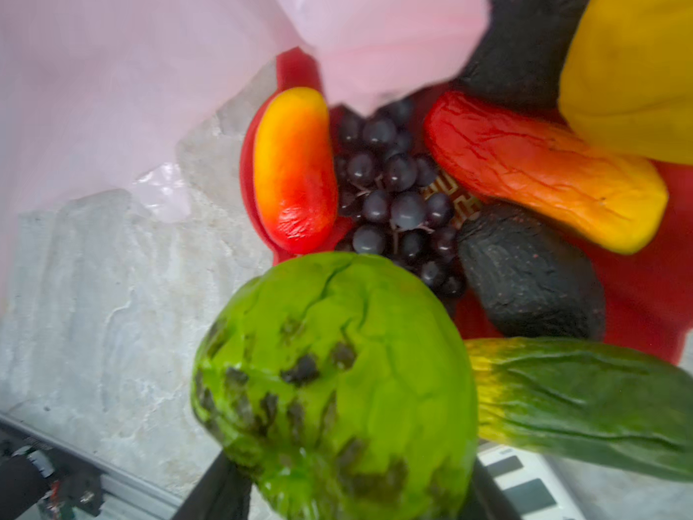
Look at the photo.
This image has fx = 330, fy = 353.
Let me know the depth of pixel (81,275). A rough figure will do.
13 inches
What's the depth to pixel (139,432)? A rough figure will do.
15 inches
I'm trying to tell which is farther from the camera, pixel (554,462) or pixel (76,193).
Pixel (76,193)
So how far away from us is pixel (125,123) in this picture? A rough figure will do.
11 inches
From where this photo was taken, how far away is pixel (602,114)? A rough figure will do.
5 inches
